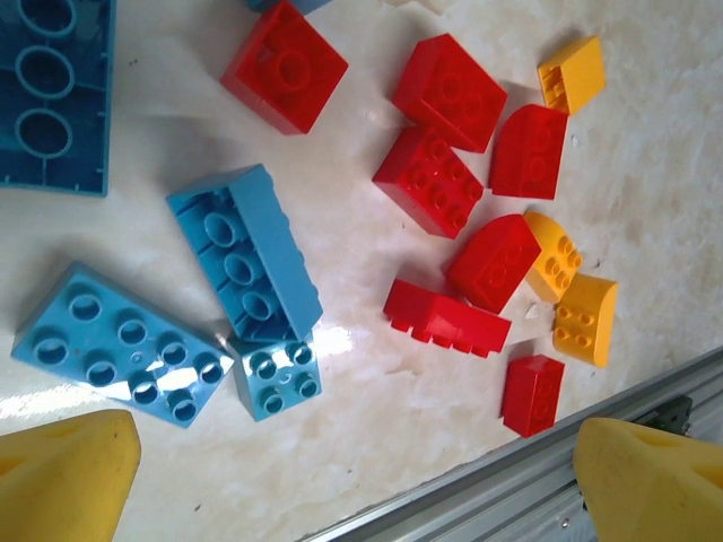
Seen from the wrist camera, the small blue brick seen at 232,219 sits off the gripper axis vertically, at 0.9 in up.
Laterally, the small blue brick seen at 232,219 lies away from the gripper tips by 1.7 in left.
Measured along the approach axis, the fingertips are short of the small blue brick seen at 232,219 by 2.9 in.
